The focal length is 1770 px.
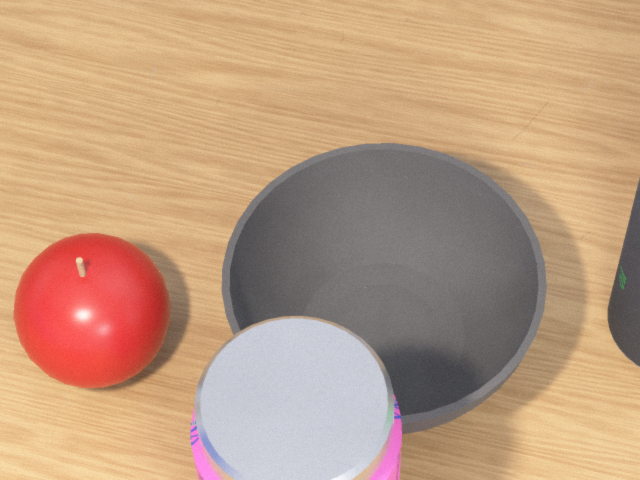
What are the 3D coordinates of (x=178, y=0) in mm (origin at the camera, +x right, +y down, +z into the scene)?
(-63, -107, 790)

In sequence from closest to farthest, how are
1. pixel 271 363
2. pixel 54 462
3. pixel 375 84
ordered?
pixel 271 363
pixel 54 462
pixel 375 84

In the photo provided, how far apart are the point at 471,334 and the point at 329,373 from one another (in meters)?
0.156

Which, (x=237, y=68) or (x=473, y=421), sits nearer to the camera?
(x=473, y=421)

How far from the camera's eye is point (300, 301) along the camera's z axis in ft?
2.296

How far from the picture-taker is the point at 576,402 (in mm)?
683

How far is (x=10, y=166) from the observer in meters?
0.745

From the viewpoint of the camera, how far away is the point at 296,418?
1.764 ft

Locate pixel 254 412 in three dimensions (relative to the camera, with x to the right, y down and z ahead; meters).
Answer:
(-0.020, 0.053, 0.539)

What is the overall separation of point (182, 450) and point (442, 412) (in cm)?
11.0

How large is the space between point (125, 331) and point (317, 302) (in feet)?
0.287

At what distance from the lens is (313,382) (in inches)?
21.42

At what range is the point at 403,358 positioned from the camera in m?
0.690

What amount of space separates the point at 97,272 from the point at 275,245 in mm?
76

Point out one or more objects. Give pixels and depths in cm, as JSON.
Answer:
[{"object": "bowl", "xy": [396, 269], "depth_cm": 71.0}]

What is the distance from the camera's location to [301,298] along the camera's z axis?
0.701m

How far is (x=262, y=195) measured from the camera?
67.6cm

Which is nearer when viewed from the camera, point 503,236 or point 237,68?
point 503,236
